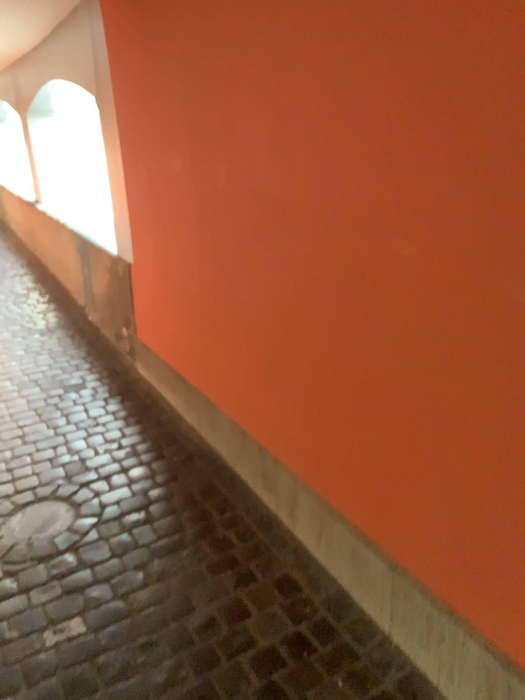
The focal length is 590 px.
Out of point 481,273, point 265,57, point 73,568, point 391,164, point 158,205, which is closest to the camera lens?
point 481,273

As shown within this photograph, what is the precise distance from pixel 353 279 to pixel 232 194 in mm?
685

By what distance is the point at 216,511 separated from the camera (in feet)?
7.28

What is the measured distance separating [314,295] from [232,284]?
1.75ft

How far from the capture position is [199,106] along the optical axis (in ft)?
6.79

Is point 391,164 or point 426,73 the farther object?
point 391,164

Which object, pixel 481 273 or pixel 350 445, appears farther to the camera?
pixel 350 445

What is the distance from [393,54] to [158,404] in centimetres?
218

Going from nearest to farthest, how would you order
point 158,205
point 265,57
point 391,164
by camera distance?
1. point 391,164
2. point 265,57
3. point 158,205

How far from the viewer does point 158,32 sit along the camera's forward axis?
2242mm

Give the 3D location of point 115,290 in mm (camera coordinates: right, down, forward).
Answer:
(-944, -369, 3736)

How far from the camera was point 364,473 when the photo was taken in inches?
65.0

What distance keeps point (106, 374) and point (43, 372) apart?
0.40m

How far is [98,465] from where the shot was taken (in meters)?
2.53

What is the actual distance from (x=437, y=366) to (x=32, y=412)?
7.62 feet

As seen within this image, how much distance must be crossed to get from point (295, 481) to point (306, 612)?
421 mm

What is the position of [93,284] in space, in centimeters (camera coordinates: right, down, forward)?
(-113, -42, 389)

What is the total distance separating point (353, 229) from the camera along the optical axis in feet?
4.83

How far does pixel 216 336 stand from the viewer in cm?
238

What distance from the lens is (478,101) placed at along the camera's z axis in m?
1.07

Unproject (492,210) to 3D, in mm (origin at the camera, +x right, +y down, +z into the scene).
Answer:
(423, -254, 1090)

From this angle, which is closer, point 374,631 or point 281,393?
point 374,631

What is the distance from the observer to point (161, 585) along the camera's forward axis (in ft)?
6.16
